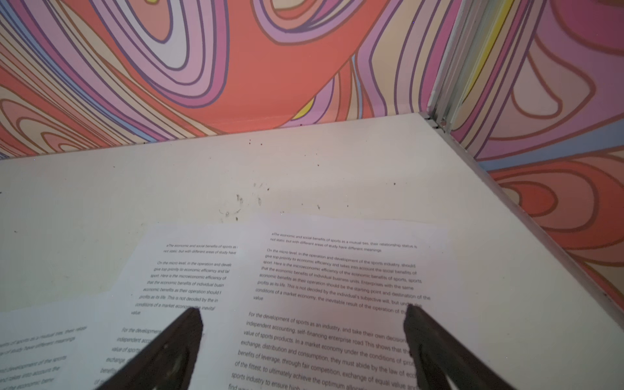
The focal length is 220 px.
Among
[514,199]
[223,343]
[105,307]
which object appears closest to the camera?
[223,343]

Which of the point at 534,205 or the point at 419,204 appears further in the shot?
the point at 534,205

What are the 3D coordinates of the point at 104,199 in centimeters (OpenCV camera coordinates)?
(-27.0, 0.6, 30.0)

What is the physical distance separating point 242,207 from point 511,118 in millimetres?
374

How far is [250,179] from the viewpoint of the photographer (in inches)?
11.91

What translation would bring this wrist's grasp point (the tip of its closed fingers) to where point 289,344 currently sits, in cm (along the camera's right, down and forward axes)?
(-0.8, 5.8, 7.5)

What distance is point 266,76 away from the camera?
369 mm

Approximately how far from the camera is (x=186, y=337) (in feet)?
0.275

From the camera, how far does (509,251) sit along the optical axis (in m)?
0.205

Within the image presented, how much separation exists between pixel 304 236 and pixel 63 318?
8.99 inches

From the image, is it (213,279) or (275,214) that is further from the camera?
(275,214)

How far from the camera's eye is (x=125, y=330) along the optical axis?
7.29 inches

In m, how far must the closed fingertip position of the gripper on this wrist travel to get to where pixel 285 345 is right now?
0.096

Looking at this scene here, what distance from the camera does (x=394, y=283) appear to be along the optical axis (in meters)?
0.194

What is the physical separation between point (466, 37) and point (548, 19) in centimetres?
10.5

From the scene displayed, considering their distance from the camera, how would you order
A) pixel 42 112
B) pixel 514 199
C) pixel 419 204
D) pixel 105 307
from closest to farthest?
pixel 105 307 → pixel 419 204 → pixel 514 199 → pixel 42 112

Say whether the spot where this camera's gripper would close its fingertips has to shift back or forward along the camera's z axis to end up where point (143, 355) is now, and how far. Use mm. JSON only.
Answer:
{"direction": "back", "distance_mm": 26}

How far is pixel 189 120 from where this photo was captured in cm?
40.9

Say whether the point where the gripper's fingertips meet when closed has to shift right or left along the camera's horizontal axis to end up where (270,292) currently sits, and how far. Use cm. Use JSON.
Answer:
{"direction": "left", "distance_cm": 2.6}

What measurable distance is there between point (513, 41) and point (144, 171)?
1.765 feet

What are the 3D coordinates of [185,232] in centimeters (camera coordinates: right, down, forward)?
(-13.3, 4.1, 25.1)

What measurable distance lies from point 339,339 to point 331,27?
37.9 centimetres

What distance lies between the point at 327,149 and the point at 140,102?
33.8 centimetres

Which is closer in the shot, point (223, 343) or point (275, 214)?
point (223, 343)

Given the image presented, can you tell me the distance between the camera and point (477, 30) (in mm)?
323

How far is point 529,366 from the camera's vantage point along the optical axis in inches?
5.88

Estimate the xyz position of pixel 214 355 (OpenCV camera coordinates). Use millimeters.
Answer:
(-66, 116, 168)
